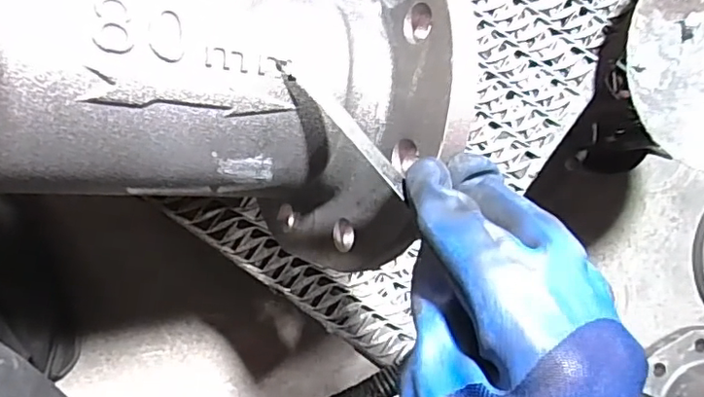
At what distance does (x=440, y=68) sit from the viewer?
244 mm

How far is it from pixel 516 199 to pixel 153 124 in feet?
0.468

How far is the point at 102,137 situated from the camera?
0.687 feet

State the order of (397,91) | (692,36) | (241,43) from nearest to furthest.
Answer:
(241,43) < (397,91) < (692,36)

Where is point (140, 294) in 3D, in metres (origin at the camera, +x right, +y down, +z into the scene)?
(-0.219, 0.099, 0.590)

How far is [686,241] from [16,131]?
0.745 metres

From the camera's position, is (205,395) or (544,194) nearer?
(205,395)

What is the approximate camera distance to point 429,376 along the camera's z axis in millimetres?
201

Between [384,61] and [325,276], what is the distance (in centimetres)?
19.7

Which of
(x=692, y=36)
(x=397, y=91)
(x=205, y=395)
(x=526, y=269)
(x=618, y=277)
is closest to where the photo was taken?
(x=526, y=269)

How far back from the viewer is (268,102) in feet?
0.774

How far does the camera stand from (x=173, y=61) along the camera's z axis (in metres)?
0.211

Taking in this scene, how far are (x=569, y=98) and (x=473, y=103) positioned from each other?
7.7 cm

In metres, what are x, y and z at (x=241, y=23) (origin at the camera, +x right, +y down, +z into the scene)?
(-0.044, -0.069, 0.225)

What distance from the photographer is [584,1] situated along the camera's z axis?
44.6 centimetres

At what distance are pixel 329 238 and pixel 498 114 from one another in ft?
0.652

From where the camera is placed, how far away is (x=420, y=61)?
0.253m

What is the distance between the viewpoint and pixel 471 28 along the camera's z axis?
431 mm

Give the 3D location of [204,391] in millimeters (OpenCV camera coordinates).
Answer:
(-160, 209, 618)

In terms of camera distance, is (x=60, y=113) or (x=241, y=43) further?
(x=241, y=43)

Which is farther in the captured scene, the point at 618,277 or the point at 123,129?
the point at 618,277

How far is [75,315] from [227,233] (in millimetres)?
252

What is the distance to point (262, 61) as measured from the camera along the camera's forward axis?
23.0 cm
